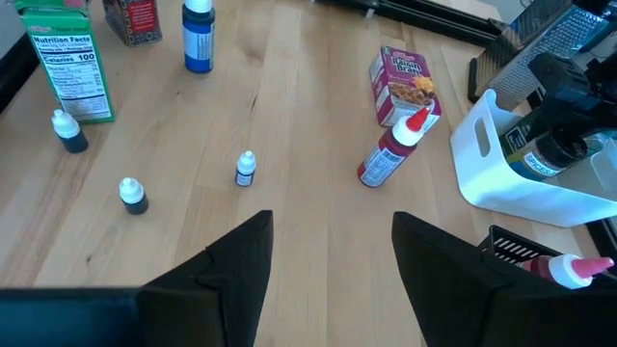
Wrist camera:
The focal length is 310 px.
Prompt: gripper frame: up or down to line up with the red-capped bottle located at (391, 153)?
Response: In the gripper's own frame, the vertical direction toward the red-capped bottle located at (391, 153) is down.

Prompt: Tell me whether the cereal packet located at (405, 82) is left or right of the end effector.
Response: To grasp the cereal packet located at (405, 82), the jaws have to slide right.

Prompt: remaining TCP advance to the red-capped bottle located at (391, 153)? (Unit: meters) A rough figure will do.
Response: The approach-axis offset between the TCP and the red-capped bottle located at (391, 153) is 0.21 m.

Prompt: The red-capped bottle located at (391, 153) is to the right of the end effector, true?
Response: Yes.

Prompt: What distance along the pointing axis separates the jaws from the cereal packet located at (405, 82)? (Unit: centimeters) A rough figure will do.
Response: The cereal packet located at (405, 82) lies ahead of the gripper tips, along the gripper axis, by 35 cm.

